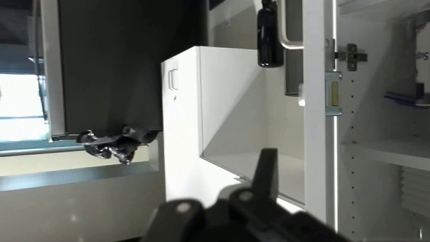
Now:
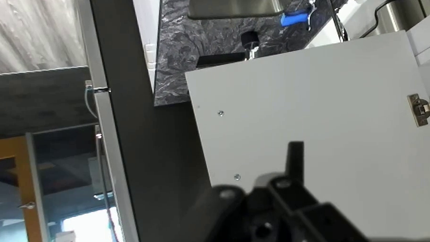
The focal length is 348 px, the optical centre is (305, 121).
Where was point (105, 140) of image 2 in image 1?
[43, 1]
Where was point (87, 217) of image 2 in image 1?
[18, 78]
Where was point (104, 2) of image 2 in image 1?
out of view
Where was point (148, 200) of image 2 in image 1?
[81, 76]
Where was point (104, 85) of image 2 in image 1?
out of view
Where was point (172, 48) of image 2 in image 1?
out of view
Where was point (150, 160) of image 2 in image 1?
[90, 36]
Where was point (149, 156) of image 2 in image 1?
[89, 32]
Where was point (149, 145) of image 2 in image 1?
[91, 21]
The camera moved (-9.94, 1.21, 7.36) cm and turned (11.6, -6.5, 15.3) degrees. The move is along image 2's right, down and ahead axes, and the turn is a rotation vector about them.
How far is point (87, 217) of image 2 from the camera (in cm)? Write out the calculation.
Match in image 1: (18, 78)
Lens distortion: small
With the camera's turn undone = (18, 78) rotated by (-11.6, 6.5, -15.3) degrees = (83, 216)
Shift in x = 83 - 87 = -4 px, too small to triangulate
Depth: about 434.8 cm
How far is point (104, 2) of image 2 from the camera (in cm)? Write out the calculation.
Match in image 1: out of view, so can't triangulate
Depth: about 222.2 cm
